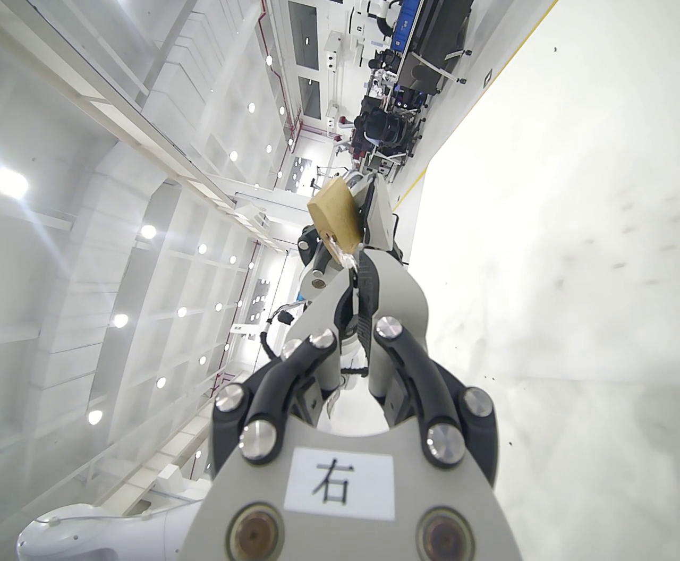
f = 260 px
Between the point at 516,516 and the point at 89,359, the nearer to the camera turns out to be the point at 516,516.
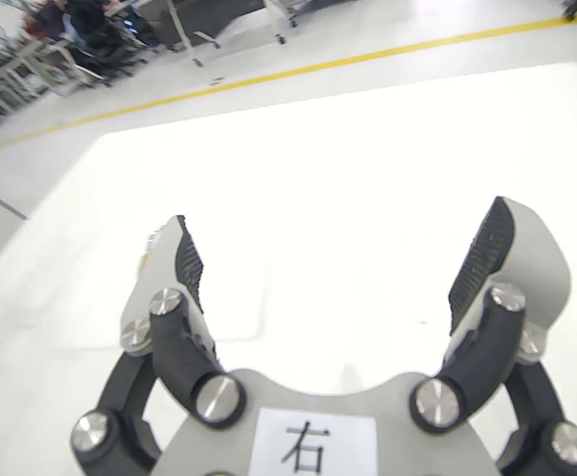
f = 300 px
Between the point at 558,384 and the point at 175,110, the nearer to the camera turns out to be the point at 558,384.
